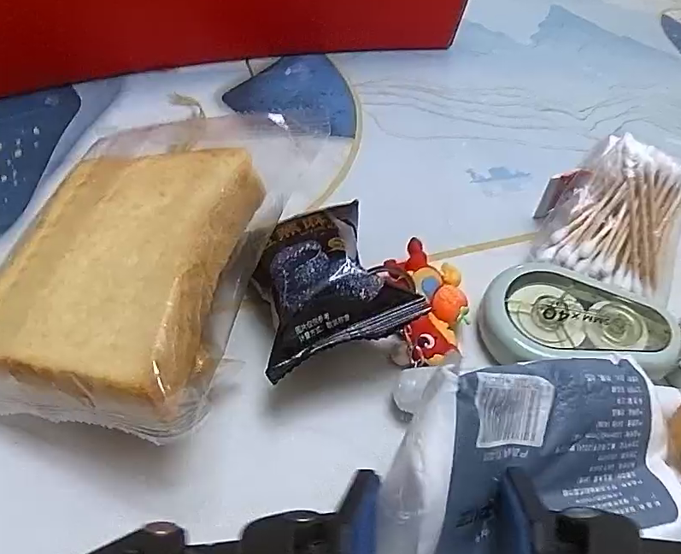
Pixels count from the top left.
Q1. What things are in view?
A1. There is a bread-like block in a clear bag, a dark packet, a colourful charm, a bag of cotton swabs, a pale green oval case, a blue and white package and part of a red object.

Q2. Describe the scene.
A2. Several small items and packages lie on a pale surface with a blue and gold pattern. A bread-like block in a clear bag is on the left, a dark packet and a colourful charm are in the middle, and cotton swabs, a pale green case and a blue and white package are on the right. Part of a red object shows at the top, and dark gripper parts show at the bottom.

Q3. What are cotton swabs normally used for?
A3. They are normally used for gentle cleaning or for applying things like ointment or makeup.

Q4. Of the two, point x=439, y=14 and the pale green oval case located at x=575, y=319, which is closest to the camera?
A4. The pale green oval case located at x=575, y=319 is the nearer one.

